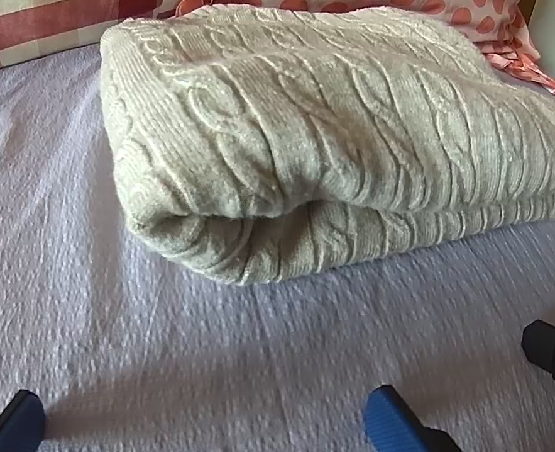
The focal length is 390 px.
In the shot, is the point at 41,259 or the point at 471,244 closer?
the point at 41,259

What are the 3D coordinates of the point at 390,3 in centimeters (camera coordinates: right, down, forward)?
(12.3, -22.6, 33.6)

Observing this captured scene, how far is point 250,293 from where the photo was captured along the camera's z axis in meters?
0.155

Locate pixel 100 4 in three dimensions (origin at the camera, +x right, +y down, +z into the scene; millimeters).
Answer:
(-123, -176, 241)

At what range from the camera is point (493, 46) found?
0.416 metres

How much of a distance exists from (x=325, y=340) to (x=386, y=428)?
0.051m

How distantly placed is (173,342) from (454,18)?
0.441m

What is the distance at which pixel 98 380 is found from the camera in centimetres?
12.1

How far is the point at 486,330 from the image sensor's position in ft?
0.544

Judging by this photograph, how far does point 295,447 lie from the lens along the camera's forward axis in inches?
4.75

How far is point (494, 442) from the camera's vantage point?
0.133 meters

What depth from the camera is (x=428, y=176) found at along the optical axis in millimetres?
139

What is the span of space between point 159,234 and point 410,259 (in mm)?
123

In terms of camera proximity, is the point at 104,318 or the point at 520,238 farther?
the point at 520,238

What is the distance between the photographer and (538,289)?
7.50 inches

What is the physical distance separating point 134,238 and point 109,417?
77 millimetres

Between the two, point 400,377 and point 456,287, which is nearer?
point 400,377
